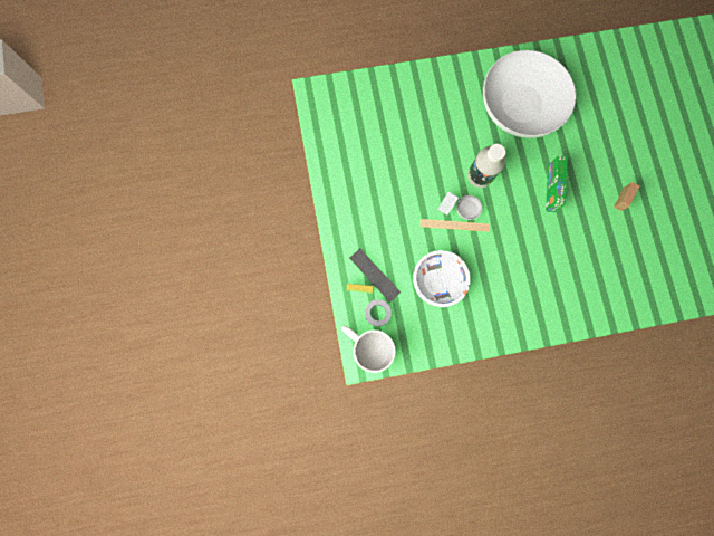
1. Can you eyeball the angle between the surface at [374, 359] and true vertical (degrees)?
About 90°
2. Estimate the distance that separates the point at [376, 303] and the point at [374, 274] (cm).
About 6.1 centimeters
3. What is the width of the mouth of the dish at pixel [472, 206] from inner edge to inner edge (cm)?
About 4.8 centimeters
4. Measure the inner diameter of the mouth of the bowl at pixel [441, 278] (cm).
About 9.9 centimeters
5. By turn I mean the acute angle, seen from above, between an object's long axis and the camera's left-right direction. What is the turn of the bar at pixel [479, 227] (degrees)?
About 4°
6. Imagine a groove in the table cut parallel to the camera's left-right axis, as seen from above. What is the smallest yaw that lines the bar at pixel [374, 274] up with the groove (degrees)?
About 48°
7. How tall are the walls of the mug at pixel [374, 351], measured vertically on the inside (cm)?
About 8.2 centimeters
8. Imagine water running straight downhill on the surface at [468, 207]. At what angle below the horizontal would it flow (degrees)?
About 1°
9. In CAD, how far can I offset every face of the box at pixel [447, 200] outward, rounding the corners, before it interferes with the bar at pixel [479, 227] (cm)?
About 1.4 centimeters
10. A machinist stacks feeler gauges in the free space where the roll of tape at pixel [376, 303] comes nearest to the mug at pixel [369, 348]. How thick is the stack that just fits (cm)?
About 1.7 centimeters
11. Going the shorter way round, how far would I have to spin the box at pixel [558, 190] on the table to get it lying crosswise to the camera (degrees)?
About 84°
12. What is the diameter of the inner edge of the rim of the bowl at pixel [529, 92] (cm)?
About 18.8 centimeters
